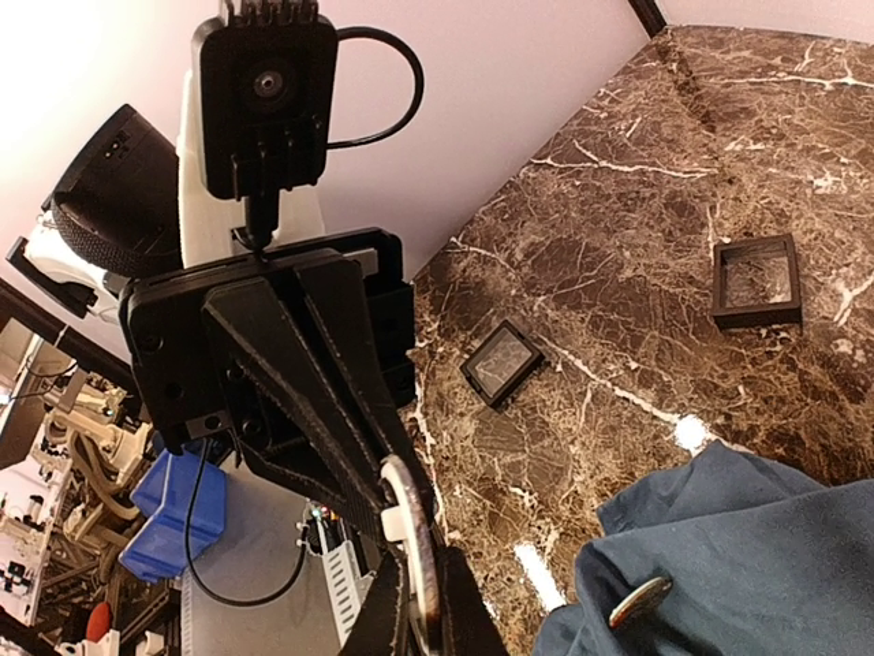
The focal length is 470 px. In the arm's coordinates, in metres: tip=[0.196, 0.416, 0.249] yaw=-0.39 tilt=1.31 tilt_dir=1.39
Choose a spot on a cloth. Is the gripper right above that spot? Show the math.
Cloth: at (766, 550)
Where the gripper would land: (650, 625)
Offset right in the picture ≈ 0.072 m
Offset up in the picture ≈ 0.013 m
Picture right, in the arm's axes = (cos(yaw), sin(yaw)) = (cos(-0.39), sin(-0.39)) = (0.925, -0.380)
Picture up, in the arm's axes = (-sin(yaw), cos(yaw)) = (0.380, 0.925)
Move = offset right * picture right + offset up * picture up = 0.072 * (0.925, -0.380) + 0.013 * (0.380, 0.925) = (0.072, -0.015) m
Target = tip + move = (0.196, 0.416) + (0.072, -0.015) = (0.268, 0.401) m
Distance to move = sqrt(0.072^2 + (-0.015)^2) = 0.074 m
Lined up (within 0.02 m)? 0.074 >= 0.02, so no
